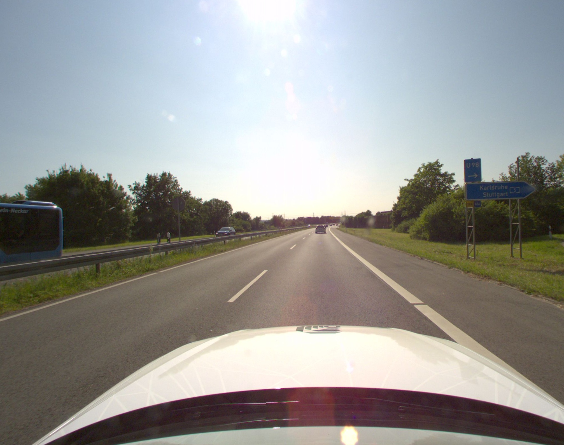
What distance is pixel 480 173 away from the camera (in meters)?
9.78

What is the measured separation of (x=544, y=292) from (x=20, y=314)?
10.3 meters

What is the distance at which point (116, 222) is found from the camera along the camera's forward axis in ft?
132

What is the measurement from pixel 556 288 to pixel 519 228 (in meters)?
18.6

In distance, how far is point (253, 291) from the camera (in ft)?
21.4

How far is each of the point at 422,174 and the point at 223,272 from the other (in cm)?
2641

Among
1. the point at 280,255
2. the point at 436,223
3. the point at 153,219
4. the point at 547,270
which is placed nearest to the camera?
the point at 547,270

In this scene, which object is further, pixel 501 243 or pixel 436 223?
pixel 436 223

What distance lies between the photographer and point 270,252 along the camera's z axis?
1642 cm

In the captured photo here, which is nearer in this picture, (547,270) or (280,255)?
(547,270)

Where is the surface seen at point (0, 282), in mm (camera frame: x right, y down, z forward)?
(-5932, 1260, 6599)

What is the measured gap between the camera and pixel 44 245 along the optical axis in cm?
1444

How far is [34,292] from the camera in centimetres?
767

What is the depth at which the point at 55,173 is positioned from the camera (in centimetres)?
3848

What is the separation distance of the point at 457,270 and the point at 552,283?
2.81m

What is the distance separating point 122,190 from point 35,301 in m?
39.3

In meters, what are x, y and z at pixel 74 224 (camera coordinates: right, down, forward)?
(-10.92, 0.10, 15.99)

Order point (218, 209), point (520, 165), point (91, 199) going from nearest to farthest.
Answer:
point (520, 165), point (91, 199), point (218, 209)

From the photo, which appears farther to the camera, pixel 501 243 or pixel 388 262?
pixel 501 243

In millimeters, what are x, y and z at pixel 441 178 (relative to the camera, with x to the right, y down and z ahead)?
(19683, -5366, 31233)

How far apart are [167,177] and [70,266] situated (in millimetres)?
49461

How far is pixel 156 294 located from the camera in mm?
6753

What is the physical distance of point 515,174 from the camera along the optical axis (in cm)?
3049
